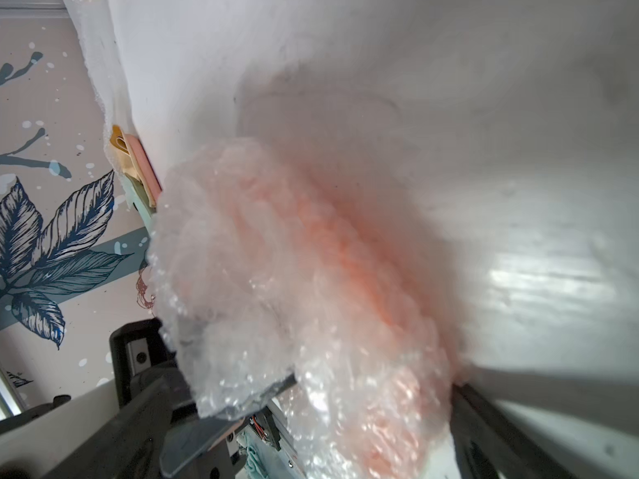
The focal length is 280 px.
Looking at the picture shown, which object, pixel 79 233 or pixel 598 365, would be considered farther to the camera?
pixel 79 233

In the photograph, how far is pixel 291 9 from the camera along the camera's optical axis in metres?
0.088

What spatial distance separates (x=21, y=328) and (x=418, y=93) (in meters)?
0.808

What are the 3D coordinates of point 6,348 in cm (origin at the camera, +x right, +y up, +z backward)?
(-62.2, -20.1, -52.3)

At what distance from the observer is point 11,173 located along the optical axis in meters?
0.523

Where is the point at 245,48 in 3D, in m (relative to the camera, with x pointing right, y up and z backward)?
(-0.031, 0.075, -0.114)

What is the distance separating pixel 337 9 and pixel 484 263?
7.5cm

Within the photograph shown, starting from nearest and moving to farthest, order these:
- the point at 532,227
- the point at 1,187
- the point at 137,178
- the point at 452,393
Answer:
the point at 532,227
the point at 452,393
the point at 137,178
the point at 1,187

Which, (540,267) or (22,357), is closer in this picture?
(540,267)

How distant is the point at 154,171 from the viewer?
0.414 m

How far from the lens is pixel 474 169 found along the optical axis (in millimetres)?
66

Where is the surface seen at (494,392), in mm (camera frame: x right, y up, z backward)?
(53, -43, -87)

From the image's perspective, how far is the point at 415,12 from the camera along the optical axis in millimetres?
63

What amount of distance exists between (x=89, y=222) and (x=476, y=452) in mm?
769

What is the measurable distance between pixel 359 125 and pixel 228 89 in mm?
88

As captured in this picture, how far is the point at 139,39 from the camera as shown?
22.5 cm

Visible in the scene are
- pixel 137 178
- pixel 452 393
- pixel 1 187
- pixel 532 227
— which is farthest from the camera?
pixel 1 187

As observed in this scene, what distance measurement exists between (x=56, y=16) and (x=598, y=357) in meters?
0.917

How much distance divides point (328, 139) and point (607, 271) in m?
0.077

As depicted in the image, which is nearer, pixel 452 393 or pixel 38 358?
pixel 452 393

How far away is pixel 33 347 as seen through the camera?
545 millimetres

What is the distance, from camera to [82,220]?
0.590 m

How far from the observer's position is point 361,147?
0.289 feet
